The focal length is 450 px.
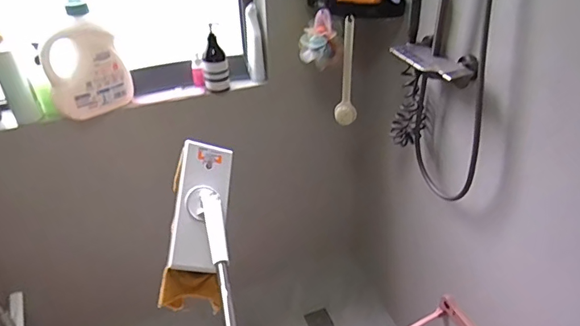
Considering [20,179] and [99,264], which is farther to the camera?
[99,264]

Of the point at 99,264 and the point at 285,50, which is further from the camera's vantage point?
the point at 99,264

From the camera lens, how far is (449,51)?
1.161 m

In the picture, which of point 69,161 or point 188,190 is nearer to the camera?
point 188,190

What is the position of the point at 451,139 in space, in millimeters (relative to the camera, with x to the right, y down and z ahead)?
(459, -66, 1244)

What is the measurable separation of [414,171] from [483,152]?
10.65 inches

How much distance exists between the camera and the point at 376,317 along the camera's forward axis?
5.755 ft

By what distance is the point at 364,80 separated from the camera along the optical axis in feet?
5.072

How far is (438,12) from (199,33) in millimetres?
689

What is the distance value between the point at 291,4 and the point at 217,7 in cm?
24.0

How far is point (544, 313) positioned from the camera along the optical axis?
120.9 cm

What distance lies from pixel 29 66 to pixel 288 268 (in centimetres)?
109.3

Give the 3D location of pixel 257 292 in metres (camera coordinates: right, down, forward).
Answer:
(-0.128, 0.515, 1.785)

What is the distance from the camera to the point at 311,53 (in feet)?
4.317

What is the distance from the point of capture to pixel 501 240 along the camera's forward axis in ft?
3.932

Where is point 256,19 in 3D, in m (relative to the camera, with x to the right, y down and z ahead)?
(-0.101, -0.445, 1.408)

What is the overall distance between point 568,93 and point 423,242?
73.9 centimetres

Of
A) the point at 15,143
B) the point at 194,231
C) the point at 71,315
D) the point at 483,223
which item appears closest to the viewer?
the point at 194,231

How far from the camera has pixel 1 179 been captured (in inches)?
54.85

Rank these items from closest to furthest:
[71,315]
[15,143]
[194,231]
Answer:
[194,231]
[15,143]
[71,315]

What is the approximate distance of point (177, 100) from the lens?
145.1cm

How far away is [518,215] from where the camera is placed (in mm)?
1107

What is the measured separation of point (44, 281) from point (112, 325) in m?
0.286
